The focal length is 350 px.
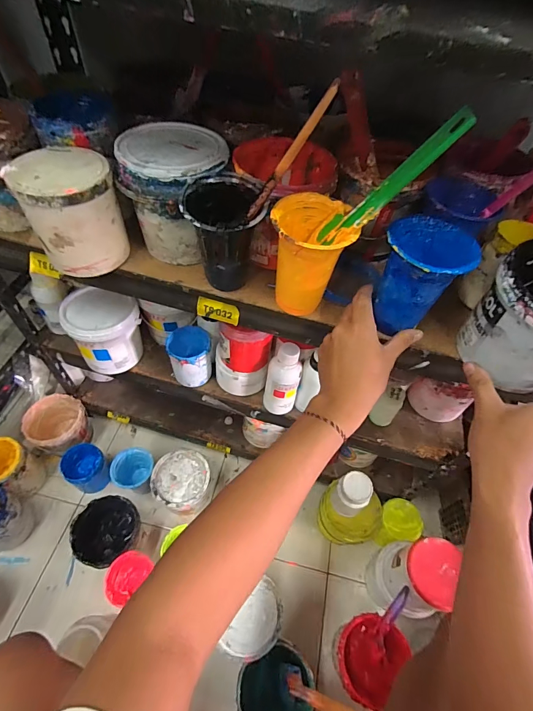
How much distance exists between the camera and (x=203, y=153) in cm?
39.5

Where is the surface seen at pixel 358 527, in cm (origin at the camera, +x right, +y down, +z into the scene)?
(18.8, 35.1, 70.8)

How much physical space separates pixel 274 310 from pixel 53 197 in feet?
0.866

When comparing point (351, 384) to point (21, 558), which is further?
point (21, 558)

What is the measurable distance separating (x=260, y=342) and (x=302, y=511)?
1.596 feet

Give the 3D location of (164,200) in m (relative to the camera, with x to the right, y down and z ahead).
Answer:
(-0.111, -0.169, 0.378)

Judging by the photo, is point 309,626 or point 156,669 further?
point 309,626

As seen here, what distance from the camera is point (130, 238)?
476mm

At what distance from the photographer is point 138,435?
3.033 ft

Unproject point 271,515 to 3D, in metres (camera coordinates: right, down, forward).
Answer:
(0.005, 0.139, 0.300)

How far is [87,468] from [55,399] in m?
0.213

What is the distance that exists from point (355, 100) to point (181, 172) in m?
0.185

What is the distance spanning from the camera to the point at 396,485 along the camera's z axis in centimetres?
78.7

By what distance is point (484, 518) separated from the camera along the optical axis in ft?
1.071

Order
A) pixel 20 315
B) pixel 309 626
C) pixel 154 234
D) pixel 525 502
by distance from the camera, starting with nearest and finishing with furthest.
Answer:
pixel 525 502, pixel 154 234, pixel 20 315, pixel 309 626

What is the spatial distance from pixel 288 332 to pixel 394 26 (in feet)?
1.016

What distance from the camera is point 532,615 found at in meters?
0.291

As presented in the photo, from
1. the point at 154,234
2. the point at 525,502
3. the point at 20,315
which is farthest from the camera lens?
the point at 20,315

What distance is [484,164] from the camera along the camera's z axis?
428 mm

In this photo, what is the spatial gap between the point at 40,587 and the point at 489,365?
0.914m

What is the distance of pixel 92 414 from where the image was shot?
918 mm

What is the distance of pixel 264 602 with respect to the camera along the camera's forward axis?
2.013 feet
